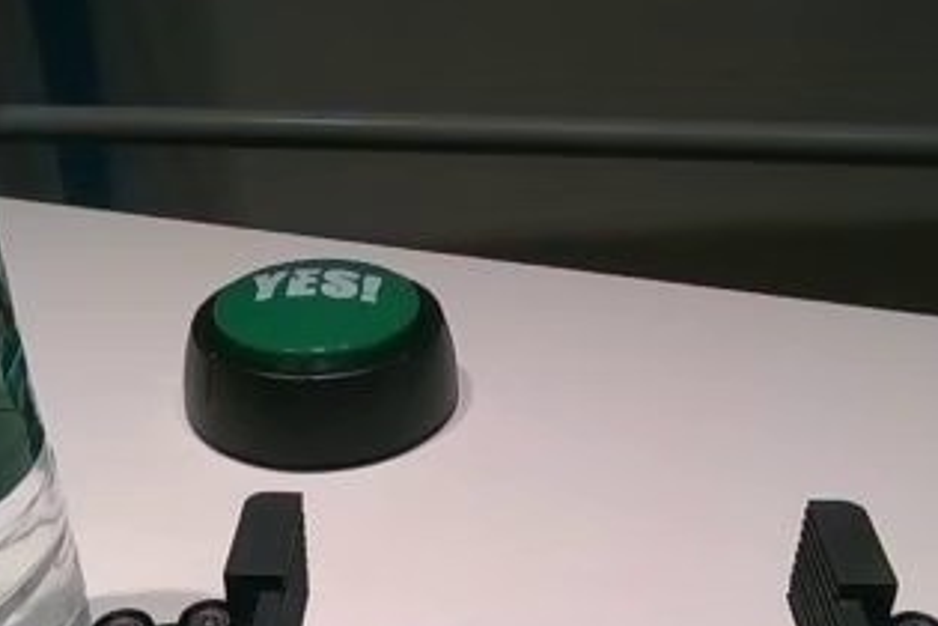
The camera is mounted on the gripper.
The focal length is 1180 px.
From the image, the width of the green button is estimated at 8.3 cm.
